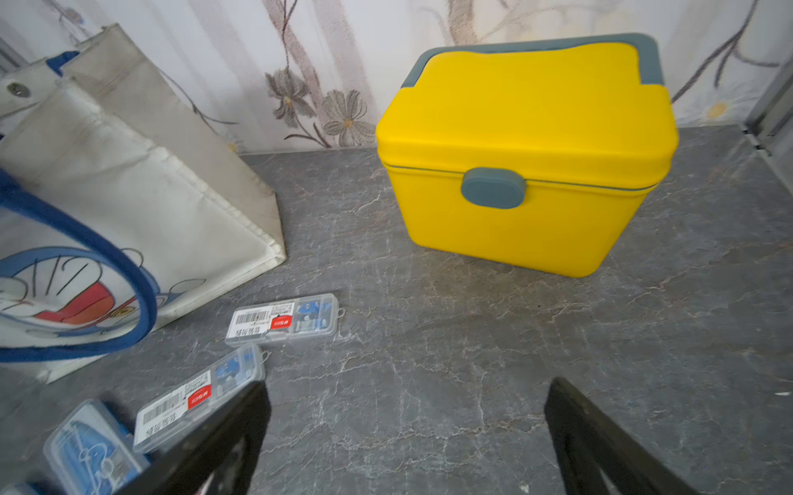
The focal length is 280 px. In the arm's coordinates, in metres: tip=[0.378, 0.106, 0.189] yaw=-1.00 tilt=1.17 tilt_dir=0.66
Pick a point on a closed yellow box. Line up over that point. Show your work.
Closed yellow box: pixel (523, 163)
Where the gripper would land: (450, 452)
Offset right in the image ≈ 0.078 m
Offset up in the image ≈ 0.140 m
Image right, in the arm's axes = (cos(yaw), sin(yaw)) = (cos(-1.00), sin(-1.00)) = (0.540, -0.841)
Image up, in the arm's axes = (-sin(yaw), cos(yaw)) = (0.841, 0.540)
Move = offset right × image right + offset up × image up = 0.078 × (0.540, -0.841) + 0.140 × (0.841, 0.540) = (0.160, 0.010) m
New position = tip + move = (0.378, 0.106) + (0.160, 0.010) = (0.538, 0.116) m
Length of the move = √(0.160² + 0.010²) = 0.160 m
Lined up before the move (within 0.02 m)? 0.160 ≥ 0.02, so no
